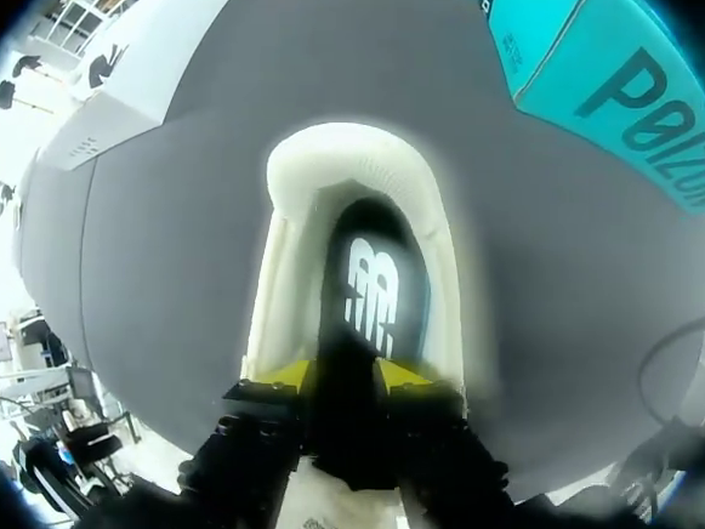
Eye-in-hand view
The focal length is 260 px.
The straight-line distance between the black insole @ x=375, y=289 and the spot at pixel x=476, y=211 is 0.100 m.
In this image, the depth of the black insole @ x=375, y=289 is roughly 0.113 m.
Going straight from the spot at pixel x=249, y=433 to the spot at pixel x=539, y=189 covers 0.223 m.
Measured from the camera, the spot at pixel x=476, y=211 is 0.159 m away.
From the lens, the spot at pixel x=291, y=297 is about 0.100 m away.
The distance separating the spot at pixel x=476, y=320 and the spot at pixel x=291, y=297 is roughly 0.127 m.
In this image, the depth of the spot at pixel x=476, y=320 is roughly 0.159 m.
